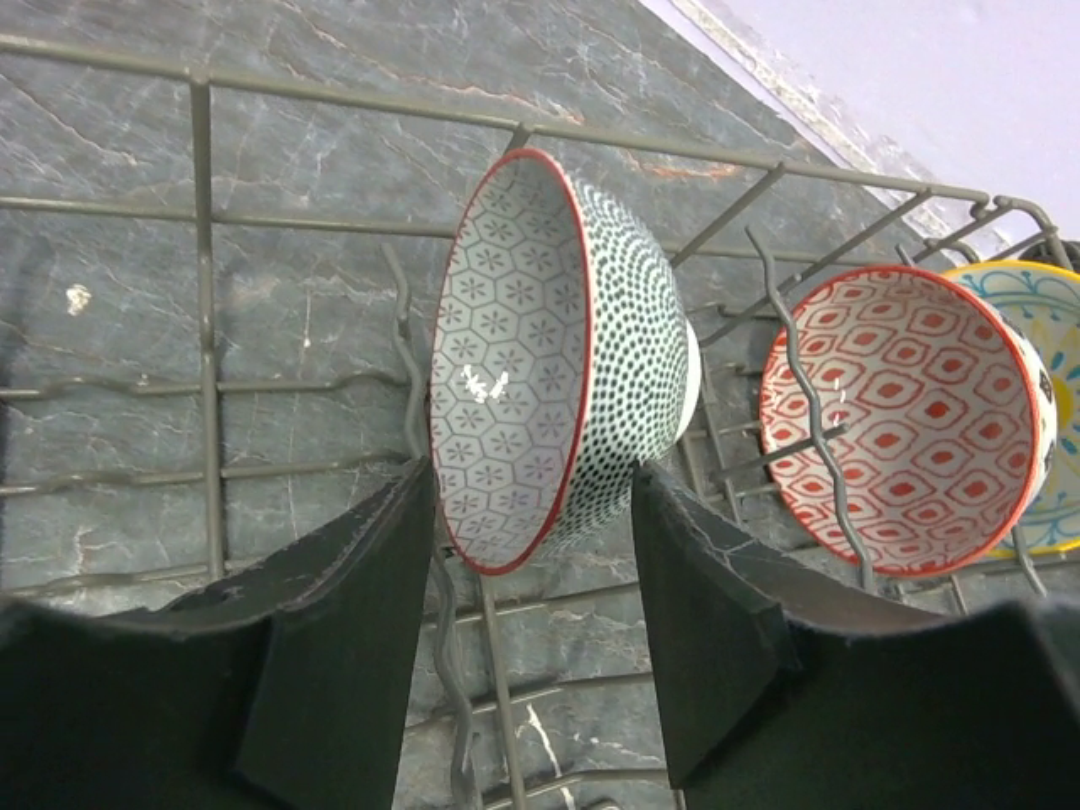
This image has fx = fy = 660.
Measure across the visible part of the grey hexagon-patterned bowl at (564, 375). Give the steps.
Actual size ≈ 8.7 cm
Edge pixels: (565, 171), (565, 545)
Apparent size = 545 - 171 = 374 px
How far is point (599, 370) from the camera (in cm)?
13.6
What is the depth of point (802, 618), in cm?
6.3
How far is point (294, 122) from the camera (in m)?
0.263
